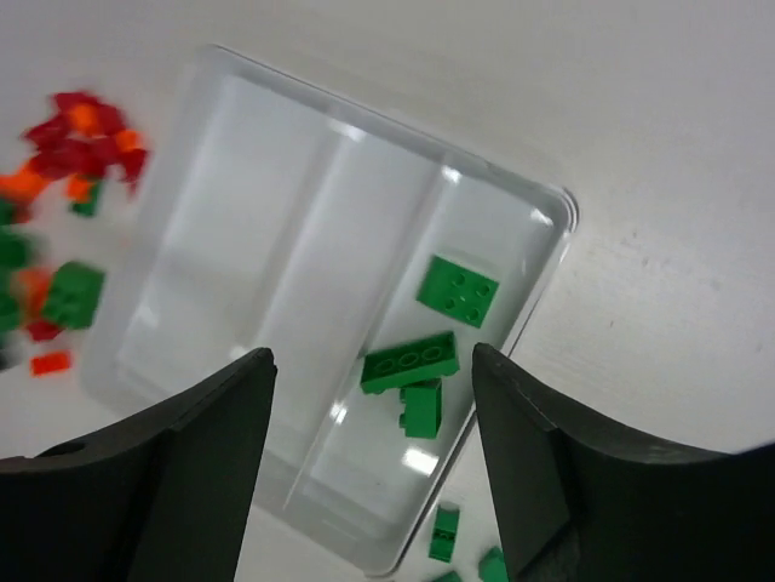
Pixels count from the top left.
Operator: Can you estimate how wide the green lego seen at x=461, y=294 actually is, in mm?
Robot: about 31mm
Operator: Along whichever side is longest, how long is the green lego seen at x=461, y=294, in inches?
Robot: about 1.7in
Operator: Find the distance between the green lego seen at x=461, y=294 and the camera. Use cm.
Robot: about 29.8cm
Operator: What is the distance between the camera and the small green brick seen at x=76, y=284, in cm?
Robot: about 37.1cm
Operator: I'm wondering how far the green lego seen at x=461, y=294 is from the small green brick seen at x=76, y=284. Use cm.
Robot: about 29.9cm
